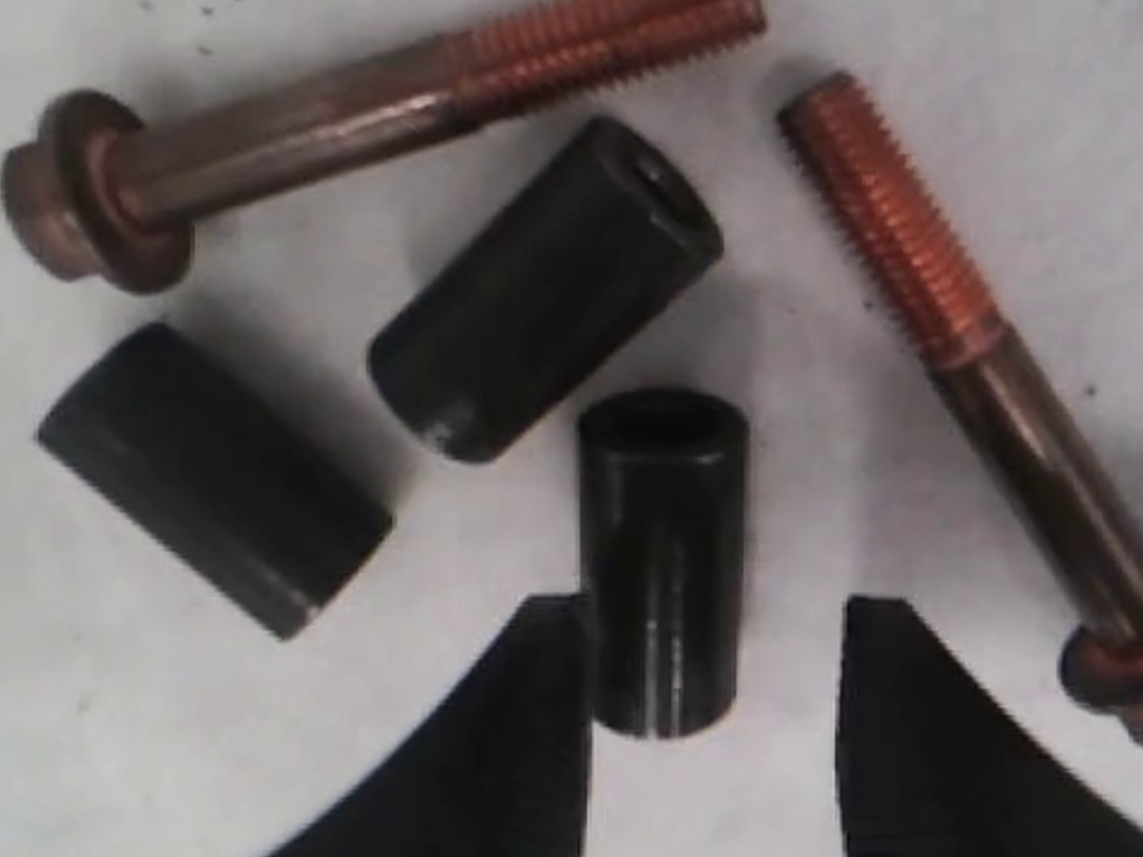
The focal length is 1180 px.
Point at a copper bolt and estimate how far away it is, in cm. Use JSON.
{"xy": [109, 191], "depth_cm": 11.1}
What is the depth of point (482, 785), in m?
0.081
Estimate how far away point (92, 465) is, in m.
0.118
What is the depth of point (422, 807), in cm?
7.8
